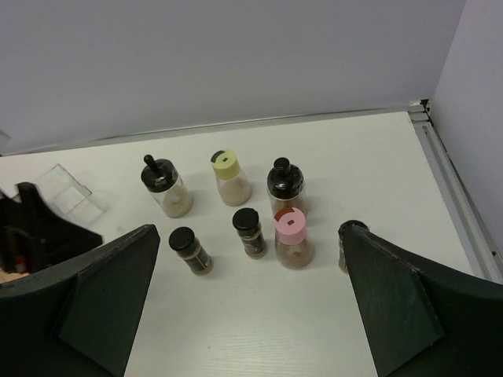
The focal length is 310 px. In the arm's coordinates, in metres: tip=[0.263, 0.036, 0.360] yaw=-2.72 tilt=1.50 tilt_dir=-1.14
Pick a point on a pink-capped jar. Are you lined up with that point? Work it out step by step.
Pink-capped jar: at (294, 249)
Where the gripper would land if lowered straight down: (298, 355)
Gap right in the picture ~ 0.009 m
Gap up in the picture ~ 0.134 m
Picture right, in the arm's axes = (cos(yaw), sin(yaw)) = (cos(-2.72), sin(-2.72)) = (-0.912, -0.409)
Picture up, in the arm's axes = (-sin(yaw), cos(yaw)) = (0.409, -0.912)
Move = gap right * picture right + gap up * picture up = 0.009 * (-0.912, -0.409) + 0.134 * (0.409, -0.912) = (0.047, -0.126) m
Goal = tip + move = (0.263, 0.036) + (0.047, -0.126) = (0.310, -0.090) m
Distance to move = sqrt(0.047**2 + (-0.126)**2) = 0.134 m
Lined up (within 0.02 m)? 0.134 >= 0.02, so no
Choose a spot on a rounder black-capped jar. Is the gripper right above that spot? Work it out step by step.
Rounder black-capped jar: at (184, 241)
Where the gripper would land if lowered straight down: (298, 355)
Gap right in the picture ~ -0.149 m
Gap up in the picture ~ 0.139 m
Picture right, in the arm's axes = (cos(yaw), sin(yaw)) = (cos(-2.72), sin(-2.72)) = (-0.912, -0.409)
Picture up, in the arm's axes = (-sin(yaw), cos(yaw)) = (0.409, -0.912)
Move = gap right * picture right + gap up * picture up = -0.149 * (-0.912, -0.409) + 0.139 * (0.409, -0.912) = (0.193, -0.066) m
Goal = tip + move = (0.263, 0.036) + (0.193, -0.066) = (0.456, -0.030) m
Distance to move = sqrt(0.193**2 + (-0.066)**2) = 0.204 m
Lined up (within 0.02 m)? 0.204 >= 0.02, so no
